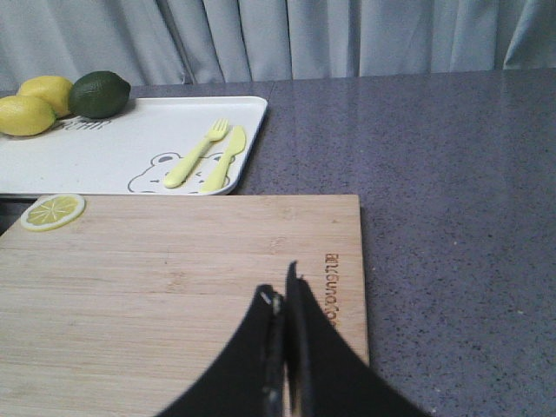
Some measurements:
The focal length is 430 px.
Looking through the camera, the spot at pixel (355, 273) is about 322 millimeters away.
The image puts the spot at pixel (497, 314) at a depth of 301 millimeters.
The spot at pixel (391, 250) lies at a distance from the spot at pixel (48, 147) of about 472 millimeters.
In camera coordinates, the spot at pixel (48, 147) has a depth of 580 millimeters.
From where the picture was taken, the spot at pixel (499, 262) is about 341 millimeters away.
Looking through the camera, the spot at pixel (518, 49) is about 665 millimeters away.
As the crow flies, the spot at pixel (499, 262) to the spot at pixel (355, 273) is 118 millimeters.
